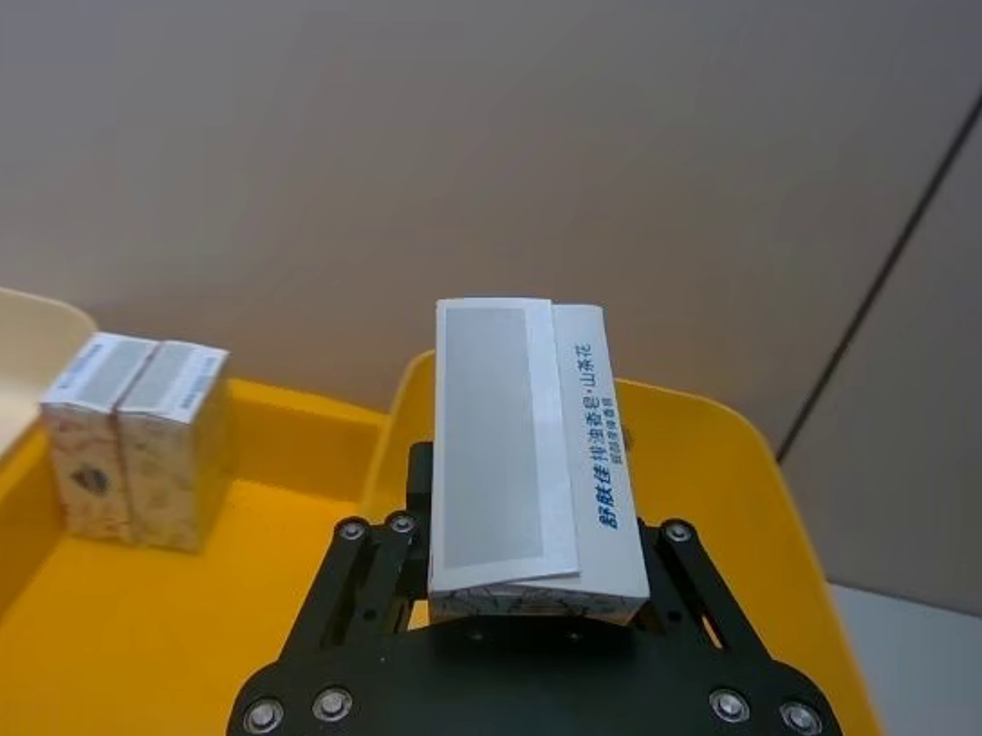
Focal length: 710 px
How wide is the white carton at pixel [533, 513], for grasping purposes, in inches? 1.4
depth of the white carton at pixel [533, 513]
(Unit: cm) 12.2
